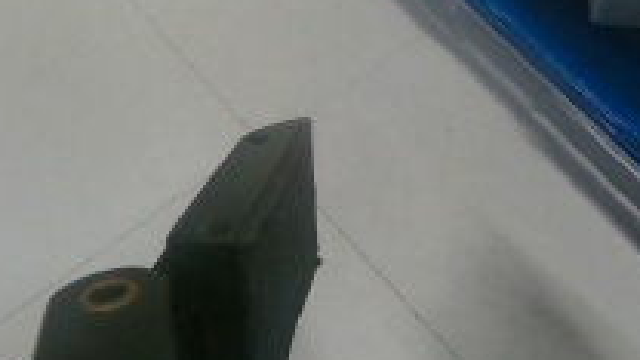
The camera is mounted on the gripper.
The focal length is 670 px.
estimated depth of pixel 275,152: 3.5 inches
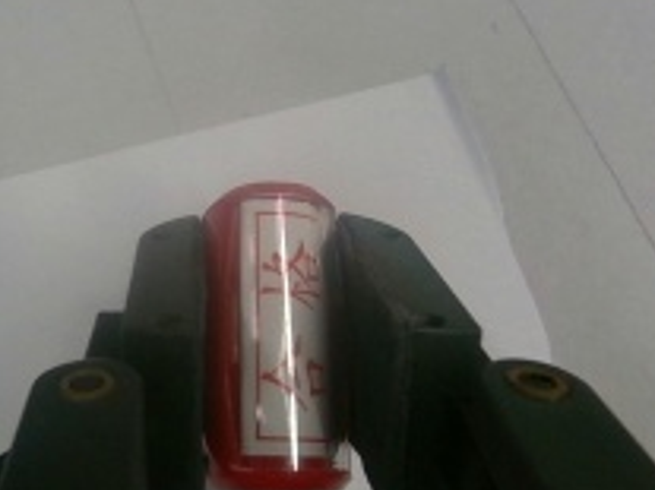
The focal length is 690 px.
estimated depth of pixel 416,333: 3.0 inches
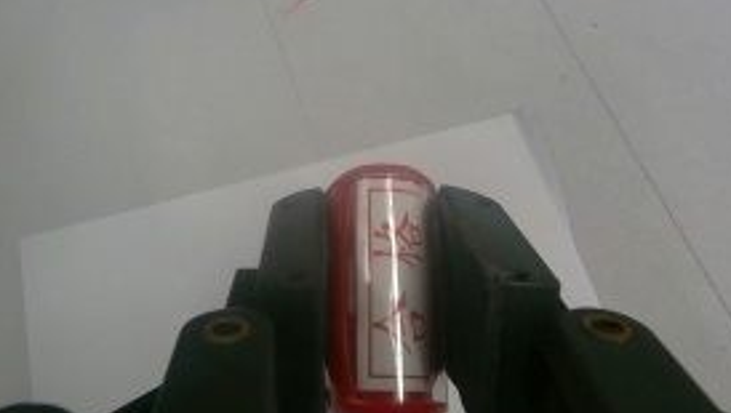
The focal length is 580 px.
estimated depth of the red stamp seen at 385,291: 3.5 inches
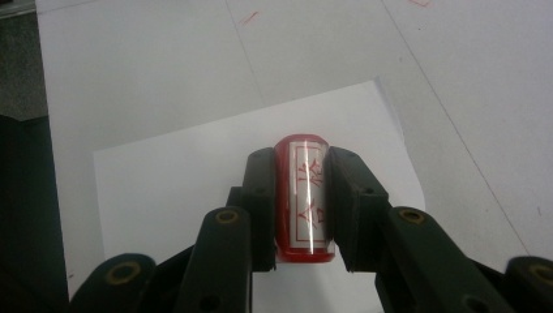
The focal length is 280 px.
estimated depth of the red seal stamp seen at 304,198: 3.5 inches
